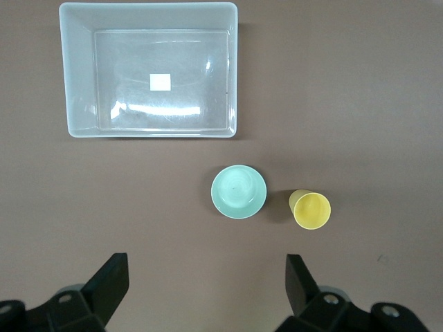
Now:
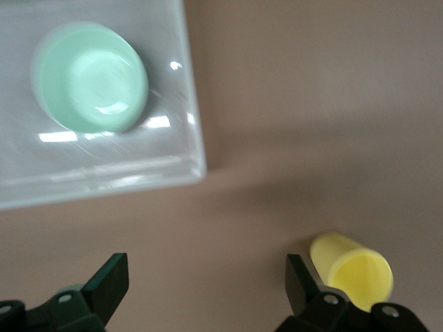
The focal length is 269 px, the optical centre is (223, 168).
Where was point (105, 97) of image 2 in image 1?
[183, 88]
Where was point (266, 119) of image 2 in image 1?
[274, 114]
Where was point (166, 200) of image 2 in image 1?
[207, 154]
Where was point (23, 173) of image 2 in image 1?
[128, 125]
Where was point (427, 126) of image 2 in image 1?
[371, 133]
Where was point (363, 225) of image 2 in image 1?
[324, 188]
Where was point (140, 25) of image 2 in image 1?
[209, 51]
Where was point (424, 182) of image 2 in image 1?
[365, 167]
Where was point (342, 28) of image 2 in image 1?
[326, 67]
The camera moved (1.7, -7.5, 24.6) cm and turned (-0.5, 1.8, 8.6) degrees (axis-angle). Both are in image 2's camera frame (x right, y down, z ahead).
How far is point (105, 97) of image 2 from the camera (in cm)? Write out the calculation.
Match in image 1: (183, 88)
Lens distortion: small
Without the rotation = (183, 88) rotated by (0.5, -1.8, -8.6) degrees = (162, 93)
Parallax in x = 162 - 105 = 57 px
Pixels from centre = 162 - 223 = -61 px
Depth = (focal length * move right - pixels from centre * move ahead) / parallax = (269 * 1.7 - (-61) * 24.6) / 57 = (457.3 - (-1500.6)) / 57 = 1957.9 / 57 = 34.3 cm
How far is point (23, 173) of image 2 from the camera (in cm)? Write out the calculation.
Match in image 1: (128, 125)
Lens distortion: small
Without the rotation = (128, 125) rotated by (0.5, -1.8, -8.6) degrees = (113, 138)
Parallax in x = 113 - 23 = 90 px
Pixels from centre = 113 - 223 = -110 px
Depth = (focal length * move right - pixels from centre * move ahead) / parallax = (269 * 1.7 - (-110) * 24.6) / 90 = (457.3 - (-2706)) / 90 = 3163.3 / 90 = 35.1 cm
